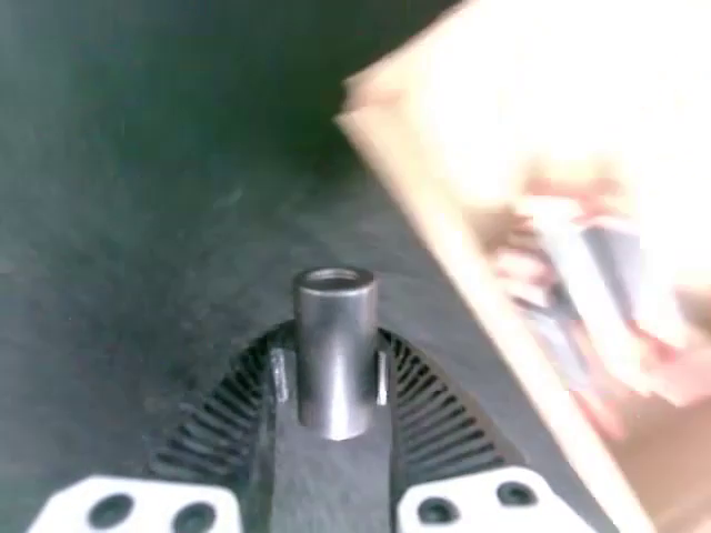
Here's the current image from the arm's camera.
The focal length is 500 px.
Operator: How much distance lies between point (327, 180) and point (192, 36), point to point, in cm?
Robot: 6.1 cm
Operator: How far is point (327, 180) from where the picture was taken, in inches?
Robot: 6.8 in
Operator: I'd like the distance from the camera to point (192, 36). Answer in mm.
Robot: 159 mm
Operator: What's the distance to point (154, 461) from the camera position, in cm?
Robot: 8.5 cm
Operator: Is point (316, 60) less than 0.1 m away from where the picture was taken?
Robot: no
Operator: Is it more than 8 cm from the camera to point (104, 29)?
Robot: yes
